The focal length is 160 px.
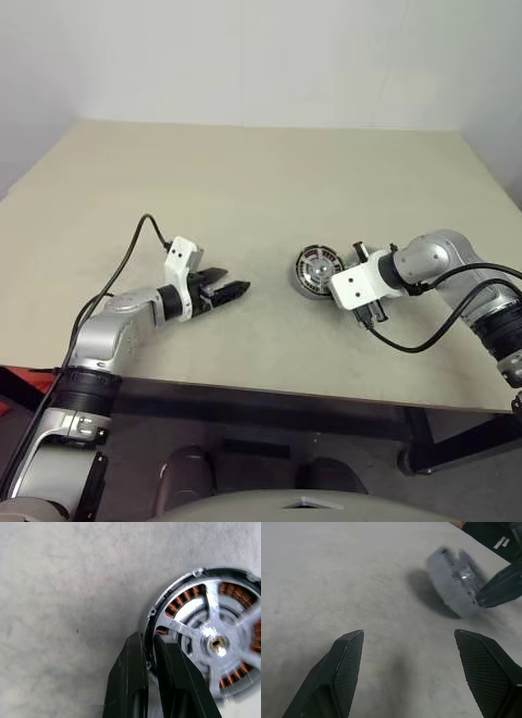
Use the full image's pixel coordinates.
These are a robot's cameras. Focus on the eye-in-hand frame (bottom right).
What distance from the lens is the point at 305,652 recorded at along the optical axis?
0.106 meters

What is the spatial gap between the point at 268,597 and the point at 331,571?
6.5 centimetres

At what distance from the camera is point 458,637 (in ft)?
0.335

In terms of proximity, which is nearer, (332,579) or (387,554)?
(332,579)

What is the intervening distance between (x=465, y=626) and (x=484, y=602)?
0.112 feet

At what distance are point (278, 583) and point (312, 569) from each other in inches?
1.43

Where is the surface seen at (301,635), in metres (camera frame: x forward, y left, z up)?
(0.113, 0.065, -0.010)

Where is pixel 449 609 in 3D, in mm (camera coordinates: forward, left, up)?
(199, -71, 14)

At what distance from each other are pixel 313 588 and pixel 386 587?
0.252ft

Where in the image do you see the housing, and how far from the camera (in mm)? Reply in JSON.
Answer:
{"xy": [452, 583], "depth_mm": 172}

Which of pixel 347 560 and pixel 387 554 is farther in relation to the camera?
pixel 387 554

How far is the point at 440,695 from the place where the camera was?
0.397 feet

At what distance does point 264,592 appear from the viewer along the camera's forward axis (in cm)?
12.5

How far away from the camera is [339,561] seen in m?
0.185

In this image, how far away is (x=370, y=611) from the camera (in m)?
0.150

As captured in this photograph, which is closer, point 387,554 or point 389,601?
point 389,601

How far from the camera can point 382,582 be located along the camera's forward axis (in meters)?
0.188

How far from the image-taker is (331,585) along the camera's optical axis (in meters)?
0.155
